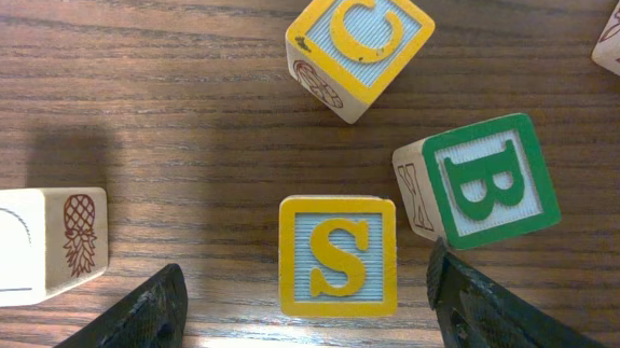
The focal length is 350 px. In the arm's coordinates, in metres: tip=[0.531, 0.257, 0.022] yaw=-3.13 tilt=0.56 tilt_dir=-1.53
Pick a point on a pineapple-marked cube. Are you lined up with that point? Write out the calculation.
Pineapple-marked cube: pixel (23, 245)
Spot straight below the gripper: (298, 291)
Error right in the image ≈ -0.072 m
Error up in the image ≈ 0.013 m
Image right, in the arm's axes = (cos(yaw), sin(yaw)) = (cos(-3.13), sin(-3.13)) = (-1.000, -0.012)
Image up, in the arm's axes = (-sin(yaw), cos(yaw)) = (0.012, -1.000)
Move = error right × image right + error up × image up = -0.072 × (-1.000, -0.012) + 0.013 × (0.012, -1.000) = (0.072, -0.012) m
Goal = tip + move = (0.531, 0.257) + (0.072, -0.012) = (0.603, 0.245) m
Distance to move = √(0.072² + (-0.012)²) = 0.073 m
Lined up (within 0.02 m)? 0.073 ≥ 0.02, so no
